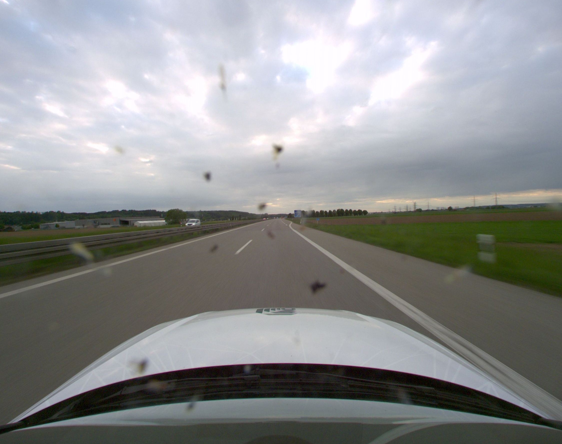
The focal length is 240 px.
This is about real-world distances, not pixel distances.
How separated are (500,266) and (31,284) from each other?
11516 mm

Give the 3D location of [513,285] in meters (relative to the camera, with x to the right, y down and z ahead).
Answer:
(4.97, 1.33, 5.43)

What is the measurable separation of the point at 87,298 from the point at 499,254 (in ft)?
34.6

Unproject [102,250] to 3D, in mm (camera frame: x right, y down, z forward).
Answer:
(-7875, 1221, 10413)

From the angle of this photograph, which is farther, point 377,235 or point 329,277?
point 377,235

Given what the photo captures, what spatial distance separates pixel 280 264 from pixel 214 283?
8.59ft

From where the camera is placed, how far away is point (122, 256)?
9.77 meters

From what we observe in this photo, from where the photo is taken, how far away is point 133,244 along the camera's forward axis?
12.2m

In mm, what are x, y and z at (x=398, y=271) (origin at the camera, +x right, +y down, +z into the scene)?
(3176, 1326, 6770)

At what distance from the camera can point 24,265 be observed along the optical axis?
7224 millimetres

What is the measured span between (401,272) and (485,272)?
2.00 meters

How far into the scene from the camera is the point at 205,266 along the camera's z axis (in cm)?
767

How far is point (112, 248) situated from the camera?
10573 mm

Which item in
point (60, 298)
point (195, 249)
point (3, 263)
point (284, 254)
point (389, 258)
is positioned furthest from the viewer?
point (195, 249)

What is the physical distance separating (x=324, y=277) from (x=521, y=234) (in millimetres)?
28258

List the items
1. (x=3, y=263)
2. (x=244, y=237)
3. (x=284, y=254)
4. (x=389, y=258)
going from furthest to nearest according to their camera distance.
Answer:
(x=244, y=237) > (x=284, y=254) > (x=389, y=258) > (x=3, y=263)

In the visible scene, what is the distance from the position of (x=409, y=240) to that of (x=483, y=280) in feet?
15.0

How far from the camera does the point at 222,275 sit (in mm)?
6398

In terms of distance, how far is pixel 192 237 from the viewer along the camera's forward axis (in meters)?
19.0

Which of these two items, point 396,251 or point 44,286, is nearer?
point 44,286

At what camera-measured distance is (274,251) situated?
10747mm

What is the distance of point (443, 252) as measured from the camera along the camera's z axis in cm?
839

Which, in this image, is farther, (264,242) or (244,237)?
(244,237)
